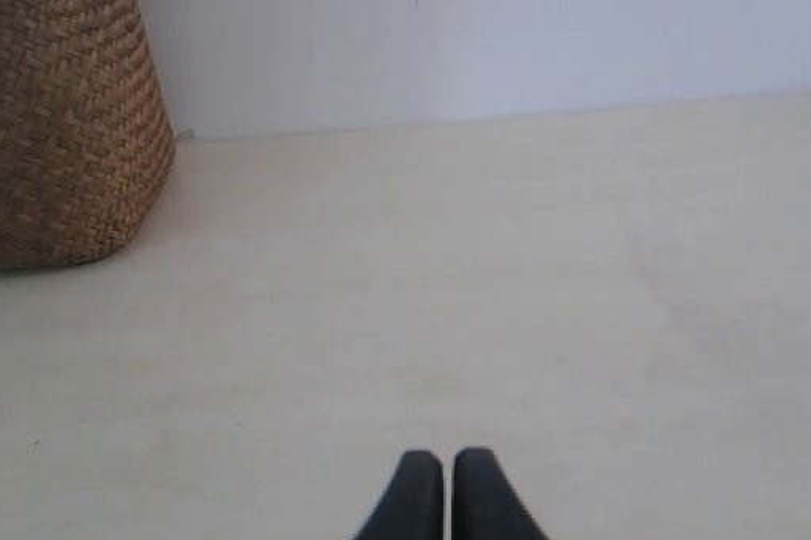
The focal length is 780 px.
Does the end effector need a leftward or rightward shift to align with the basket at (62, 131)?
Answer: Left
How far is the basket at (62, 131) in front of your fingers, counting only the direction they point in cm?
Answer: 37.1 cm
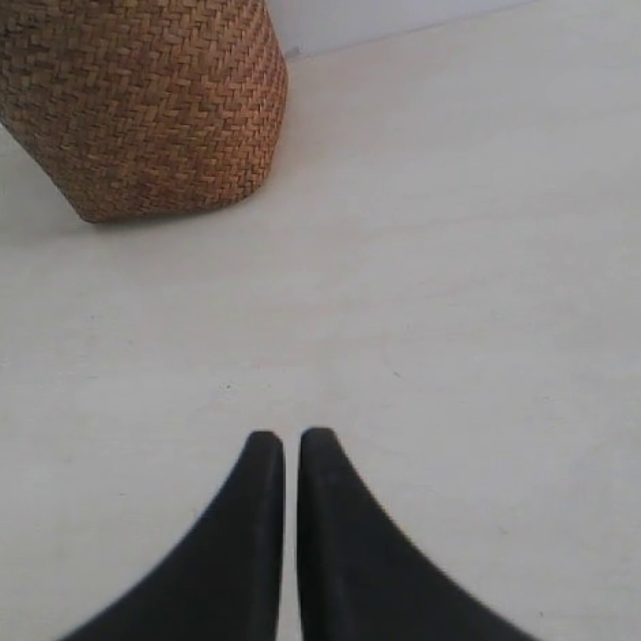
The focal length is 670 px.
Does the end effector need a leftward or rightward shift to align with the basket at (147, 102)?
Answer: Left
How far is the basket at (147, 102) in front of your fingers, counting only the direction they point in cm?
Answer: 33.7 cm
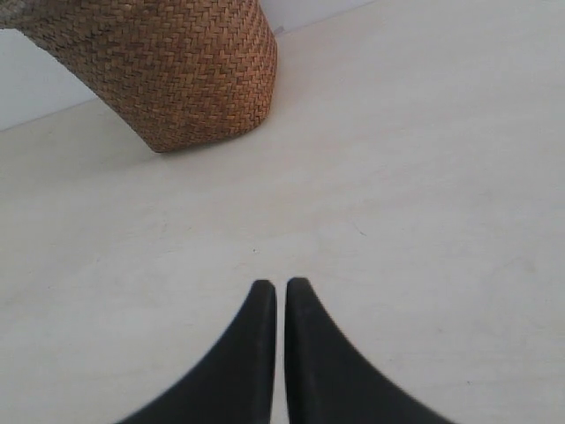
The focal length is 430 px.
Does the end effector need a leftward or rightward shift to align with the basket at (185, 68)?
Answer: Left
How far is the basket at (185, 68) in front of your fingers, counting only the direction they point in cm?
Answer: 33.4 cm
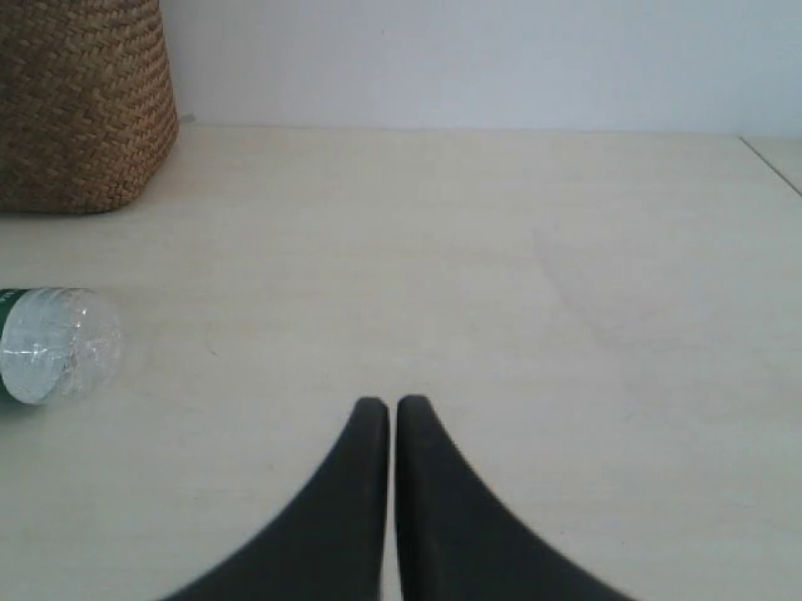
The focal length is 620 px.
Does the end effector need a leftward or rightward shift to align with the basket at (88, 105)?
Answer: Left
How far is the basket at (88, 105) in front of your fingers, counting only the direction they point in cm?
Answer: 37.1 cm
